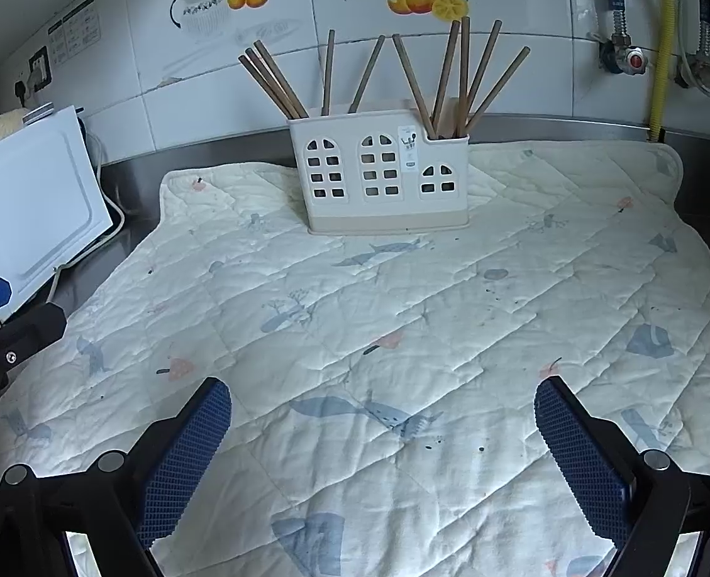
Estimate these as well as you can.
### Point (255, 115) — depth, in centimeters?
roughly 52 centimeters

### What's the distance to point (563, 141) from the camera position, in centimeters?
roughly 41 centimeters

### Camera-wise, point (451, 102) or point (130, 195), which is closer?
point (451, 102)

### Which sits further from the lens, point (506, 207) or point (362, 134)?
point (506, 207)

